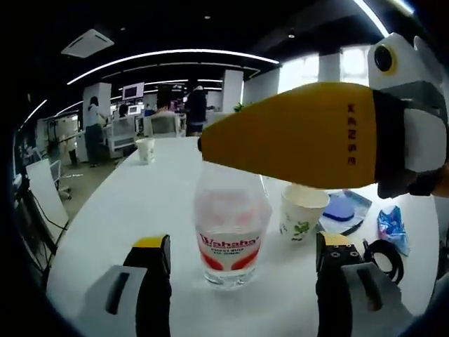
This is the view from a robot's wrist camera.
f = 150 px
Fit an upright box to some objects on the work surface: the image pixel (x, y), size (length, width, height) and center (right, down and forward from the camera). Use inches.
1. clear plastic water bottle: [233, 208], [1.8, 0.8, 5.7], [0.1, 2.8, 4.1] in

